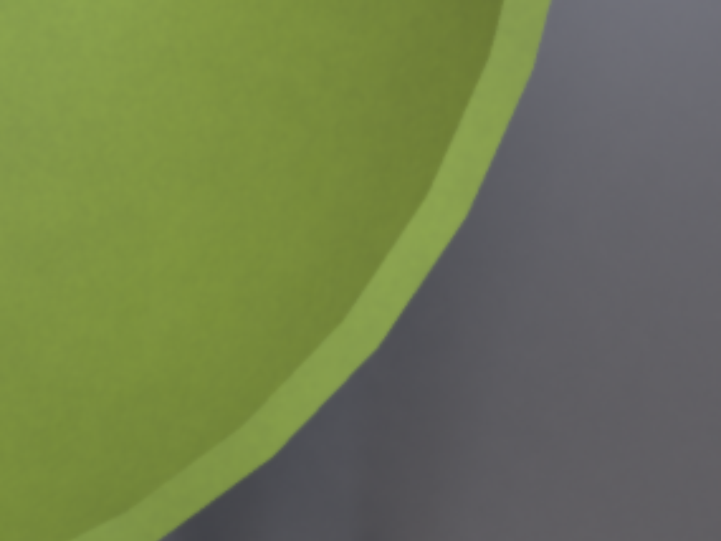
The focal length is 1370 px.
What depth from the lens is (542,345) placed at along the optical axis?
12.3cm

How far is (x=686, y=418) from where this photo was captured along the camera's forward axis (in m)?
0.127

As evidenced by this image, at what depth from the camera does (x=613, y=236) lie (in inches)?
4.81

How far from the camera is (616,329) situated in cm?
12.4

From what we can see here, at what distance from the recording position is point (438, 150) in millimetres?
92

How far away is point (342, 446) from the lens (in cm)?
12.3

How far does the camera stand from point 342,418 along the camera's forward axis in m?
0.122

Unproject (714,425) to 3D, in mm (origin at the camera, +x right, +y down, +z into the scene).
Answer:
(31, 14, 127)

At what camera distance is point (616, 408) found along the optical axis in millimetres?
125

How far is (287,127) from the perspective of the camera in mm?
102
